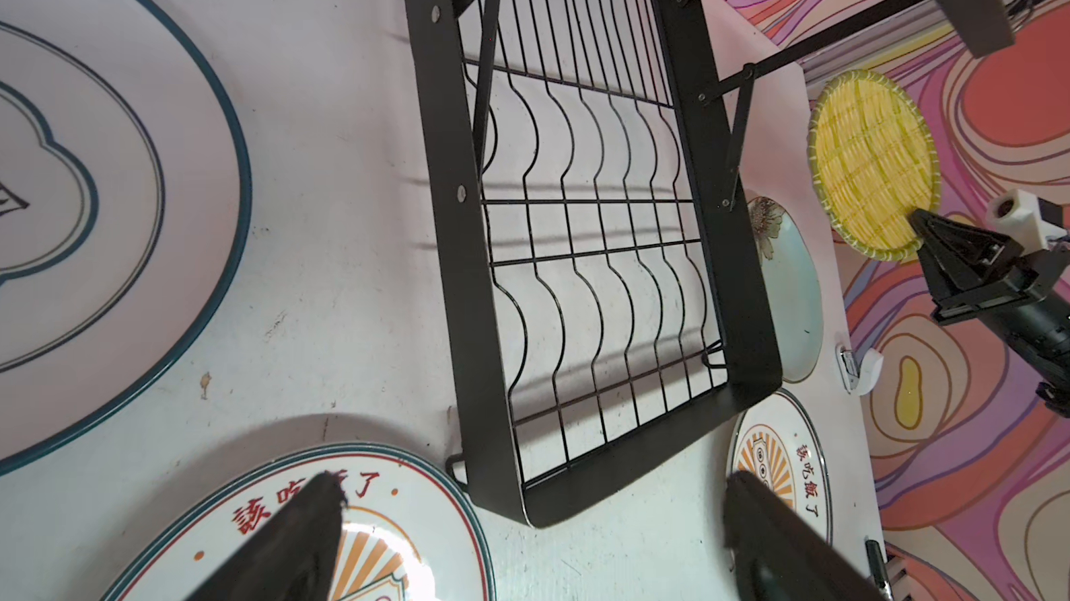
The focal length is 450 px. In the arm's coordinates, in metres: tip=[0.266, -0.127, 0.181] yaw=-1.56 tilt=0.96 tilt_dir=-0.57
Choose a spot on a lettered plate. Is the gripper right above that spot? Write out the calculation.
Lettered plate: at (410, 599)
Where the gripper would land: (323, 442)
Gap right in the image: about 0.054 m
Gap up in the image: about -0.075 m
Image right, in the arm's axes = (cos(yaw), sin(yaw)) = (cos(-1.56), sin(-1.56)) = (0.011, -1.000)
Image up, in the arm's axes = (-sin(yaw), cos(yaw)) = (1.000, 0.011)
Move = gap right * image right + gap up * image up = 0.054 * (0.011, -1.000) + (-0.075) * (1.000, 0.011) = (-0.074, -0.055) m
Target = tip + move = (0.266, -0.127) + (-0.074, -0.055) = (0.192, -0.182) m
Distance to move = sqrt((-0.074)^2 + (-0.055)^2) = 0.092 m
Lined up (within 0.02 m)? 0.092 >= 0.02, so no
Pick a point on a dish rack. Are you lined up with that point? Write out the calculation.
Dish rack: at (612, 336)
Where the gripper would land: (323, 442)
Gap right in the image: about 0.201 m
Gap up in the image: about 0.057 m
Image right, in the arm's axes = (cos(yaw), sin(yaw)) = (cos(-1.56), sin(-1.56)) = (0.011, -1.000)
Image up, in the arm's axes = (-sin(yaw), cos(yaw)) = (1.000, 0.011)
Move = gap right * image right + gap up * image up = 0.201 * (0.011, -1.000) + 0.057 * (1.000, 0.011) = (0.059, -0.200) m
Target = tip + move = (0.266, -0.127) + (0.059, -0.200) = (0.325, -0.327) m
Distance to move = sqrt(0.059^2 + (-0.200)^2) = 0.209 m
Lined up (within 0.02 m)? 0.209 >= 0.02, so no
